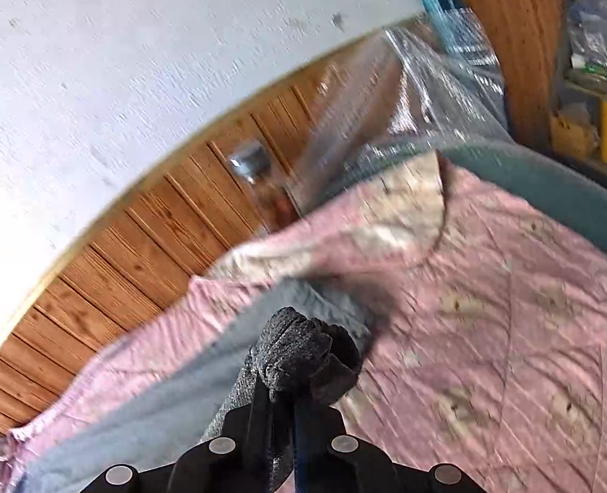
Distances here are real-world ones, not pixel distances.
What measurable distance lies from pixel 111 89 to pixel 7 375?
2.191ft

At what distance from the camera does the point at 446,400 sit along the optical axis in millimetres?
301

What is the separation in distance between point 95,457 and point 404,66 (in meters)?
0.972

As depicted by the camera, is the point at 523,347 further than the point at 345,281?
No

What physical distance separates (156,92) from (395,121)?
18.02 inches

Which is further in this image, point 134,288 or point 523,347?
point 134,288

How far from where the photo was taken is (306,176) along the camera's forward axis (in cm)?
60.1

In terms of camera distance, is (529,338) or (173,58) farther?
(173,58)

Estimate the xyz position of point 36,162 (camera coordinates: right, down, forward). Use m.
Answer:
(-0.436, -0.159, 0.413)

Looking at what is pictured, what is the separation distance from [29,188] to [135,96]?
0.241 m

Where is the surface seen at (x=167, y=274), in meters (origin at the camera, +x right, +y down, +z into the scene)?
(-0.270, 0.052, 0.624)

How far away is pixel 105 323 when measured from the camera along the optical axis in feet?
1.953

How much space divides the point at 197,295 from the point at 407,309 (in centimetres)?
39.9

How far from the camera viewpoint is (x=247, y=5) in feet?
1.529

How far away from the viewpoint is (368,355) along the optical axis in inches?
14.98

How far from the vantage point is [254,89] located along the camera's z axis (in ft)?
1.806

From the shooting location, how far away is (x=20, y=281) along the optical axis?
46.8 centimetres

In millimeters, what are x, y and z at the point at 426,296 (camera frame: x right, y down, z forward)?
(157, 59, 399)

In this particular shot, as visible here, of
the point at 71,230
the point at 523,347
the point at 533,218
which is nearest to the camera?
the point at 523,347

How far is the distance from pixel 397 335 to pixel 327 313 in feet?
0.299

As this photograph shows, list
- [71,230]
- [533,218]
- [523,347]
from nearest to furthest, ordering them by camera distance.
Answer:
[523,347]
[533,218]
[71,230]

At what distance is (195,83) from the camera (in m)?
0.497

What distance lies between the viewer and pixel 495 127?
55.6 centimetres
